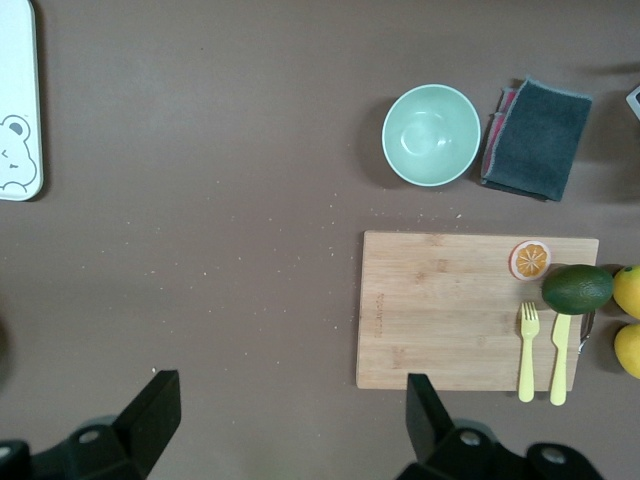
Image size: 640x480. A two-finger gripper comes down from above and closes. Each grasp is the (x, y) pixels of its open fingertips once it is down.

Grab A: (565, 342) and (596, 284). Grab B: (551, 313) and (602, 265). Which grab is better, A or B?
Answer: B

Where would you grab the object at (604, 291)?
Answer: [[574, 317], [575, 254]]

